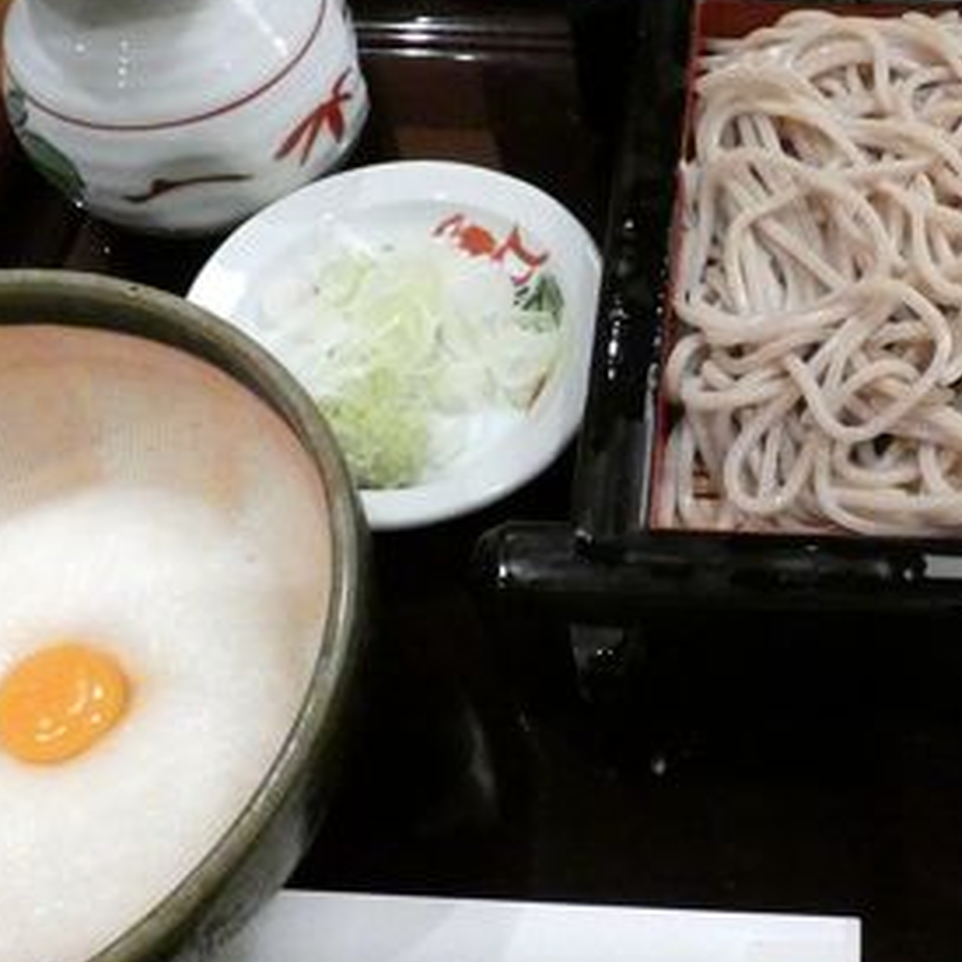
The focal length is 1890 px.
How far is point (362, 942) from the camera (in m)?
0.316
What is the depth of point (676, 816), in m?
0.337
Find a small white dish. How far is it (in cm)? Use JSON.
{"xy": [481, 236], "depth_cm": 40.6}
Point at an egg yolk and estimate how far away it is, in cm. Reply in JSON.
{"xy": [57, 704], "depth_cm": 32.0}
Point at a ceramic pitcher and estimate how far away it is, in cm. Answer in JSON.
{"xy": [159, 19], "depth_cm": 37.6}
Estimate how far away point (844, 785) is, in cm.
33.8
